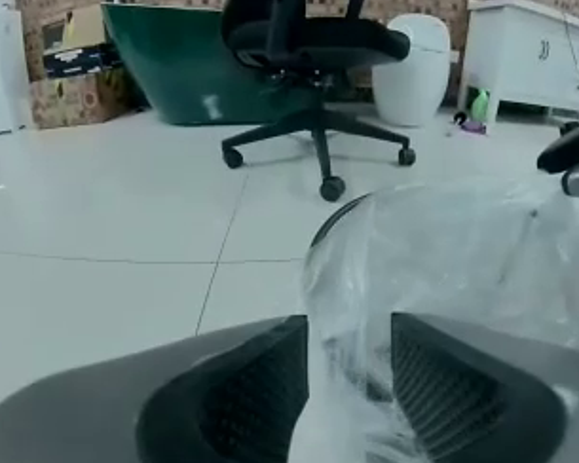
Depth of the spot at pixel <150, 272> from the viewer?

About 0.584 meters.

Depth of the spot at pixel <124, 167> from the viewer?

About 1.028 meters.

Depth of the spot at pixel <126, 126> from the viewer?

About 1.513 meters.

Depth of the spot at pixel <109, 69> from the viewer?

About 1.517 meters.

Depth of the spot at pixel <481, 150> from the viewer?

About 1.052 meters.

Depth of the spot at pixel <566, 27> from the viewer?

About 0.971 meters.

